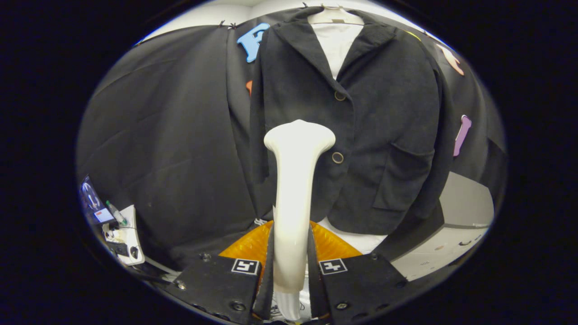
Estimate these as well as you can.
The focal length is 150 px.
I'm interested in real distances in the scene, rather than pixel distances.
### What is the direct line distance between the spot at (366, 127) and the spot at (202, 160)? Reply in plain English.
Close to 871 mm.

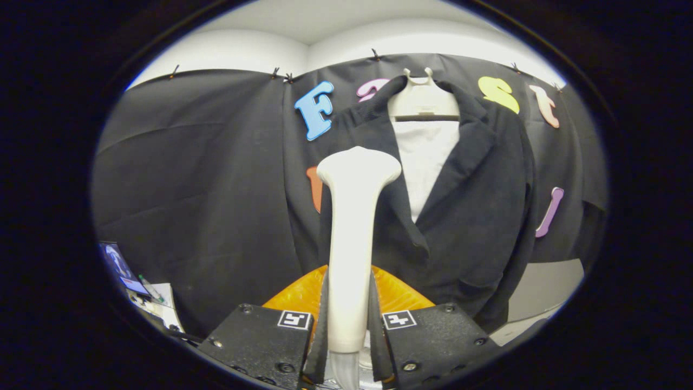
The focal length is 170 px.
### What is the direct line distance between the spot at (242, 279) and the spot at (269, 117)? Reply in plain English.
Close to 1013 mm.

